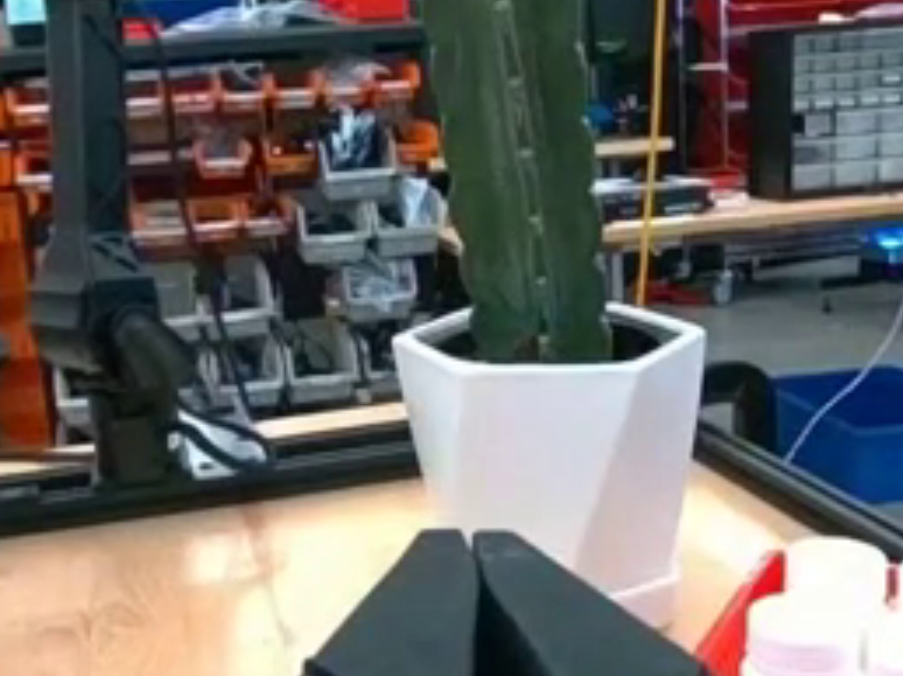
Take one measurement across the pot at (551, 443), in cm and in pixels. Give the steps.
True size ~ 12.3 cm
Edges: (414, 441), (686, 470)
Apparent size = sqrt((686 - 414)**2 + (470 - 441)**2) = 274 px
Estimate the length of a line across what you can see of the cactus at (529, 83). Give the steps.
True size ~ 6.6 cm
Edges: (435, 92), (585, 78)
Apparent size = sqrt((585 - 435)**2 + (92 - 78)**2) = 151 px
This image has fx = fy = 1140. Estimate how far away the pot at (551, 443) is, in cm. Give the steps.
Depth = focal length * true size / apparent size = 1140 * 12.3 / 274 = 51.2 cm
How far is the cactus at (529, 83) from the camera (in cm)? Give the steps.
Depth = focal length * true size / apparent size = 1140 * 6.6 / 151 = 49.8 cm
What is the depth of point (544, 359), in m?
0.508
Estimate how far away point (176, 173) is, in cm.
240.4
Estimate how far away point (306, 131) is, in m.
2.425
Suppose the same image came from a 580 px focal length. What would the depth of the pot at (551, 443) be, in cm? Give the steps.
Depth = focal length * true size / apparent size = 580 * 12.3 / 274 = 26.0 cm
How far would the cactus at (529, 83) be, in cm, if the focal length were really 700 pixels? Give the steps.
Depth = focal length * true size / apparent size = 700 * 6.6 / 151 = 30.6 cm
